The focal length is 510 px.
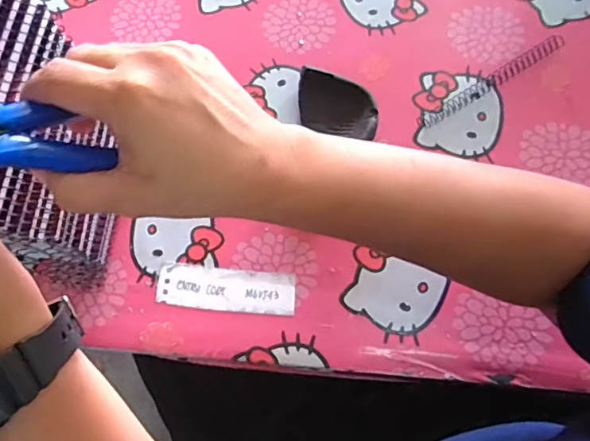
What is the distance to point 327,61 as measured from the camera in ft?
1.515

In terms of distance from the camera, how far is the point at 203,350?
39.4cm

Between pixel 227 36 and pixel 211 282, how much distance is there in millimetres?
233

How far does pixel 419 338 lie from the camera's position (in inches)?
15.61

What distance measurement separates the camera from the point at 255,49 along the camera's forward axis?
46.8 cm

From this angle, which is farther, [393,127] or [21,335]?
[393,127]

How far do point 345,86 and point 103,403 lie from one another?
297mm

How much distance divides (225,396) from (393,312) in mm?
166

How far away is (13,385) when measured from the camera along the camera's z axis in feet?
0.753

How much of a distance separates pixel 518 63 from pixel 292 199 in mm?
324

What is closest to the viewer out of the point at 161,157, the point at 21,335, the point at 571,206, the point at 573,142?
the point at 161,157

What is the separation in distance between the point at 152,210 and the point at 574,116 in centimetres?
38.1

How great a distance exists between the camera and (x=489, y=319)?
39.7 cm

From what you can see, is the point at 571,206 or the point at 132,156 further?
the point at 571,206

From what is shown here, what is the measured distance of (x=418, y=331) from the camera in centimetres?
39.7

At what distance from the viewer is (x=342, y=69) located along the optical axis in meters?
0.462

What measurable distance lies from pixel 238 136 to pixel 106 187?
0.198 feet

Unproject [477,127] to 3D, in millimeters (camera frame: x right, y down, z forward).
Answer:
(155, -80, 441)

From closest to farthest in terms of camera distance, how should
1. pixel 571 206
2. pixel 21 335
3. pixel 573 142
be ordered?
1. pixel 21 335
2. pixel 571 206
3. pixel 573 142

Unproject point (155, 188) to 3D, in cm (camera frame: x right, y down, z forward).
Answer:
(-5.9, -1.4, 21.4)

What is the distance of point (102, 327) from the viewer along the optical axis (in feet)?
1.298

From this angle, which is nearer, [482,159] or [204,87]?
[204,87]

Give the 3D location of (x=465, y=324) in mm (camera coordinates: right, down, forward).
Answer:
(127, 76, 398)
